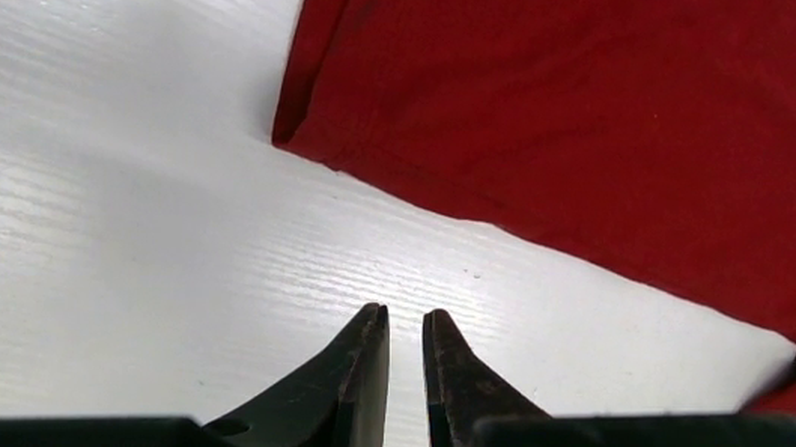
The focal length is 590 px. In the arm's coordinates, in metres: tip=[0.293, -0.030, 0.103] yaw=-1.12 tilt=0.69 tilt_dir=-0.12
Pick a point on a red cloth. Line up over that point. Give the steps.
Red cloth: pixel (644, 74)
Going straight down, the gripper lands at: (318, 218)
Offset right in the picture ≈ 0.155 m
Offset up in the picture ≈ 0.052 m
Picture right, in the arm's axes = (cos(yaw), sin(yaw)) = (cos(-1.12), sin(-1.12)) = (0.436, -0.900)
Picture up, in the arm's axes = (-sin(yaw), cos(yaw)) = (0.900, 0.436)
Move = offset right × picture right + offset up × picture up = 0.155 × (0.436, -0.900) + 0.052 × (0.900, 0.436) = (0.114, -0.117) m
Goal = tip + move = (0.293, -0.030) + (0.114, -0.117) = (0.407, -0.147) m
Distance to move = √(0.114² + (-0.117)²) = 0.163 m
Lined up already (within 0.02 m)? 0.163 ≥ 0.02, so no
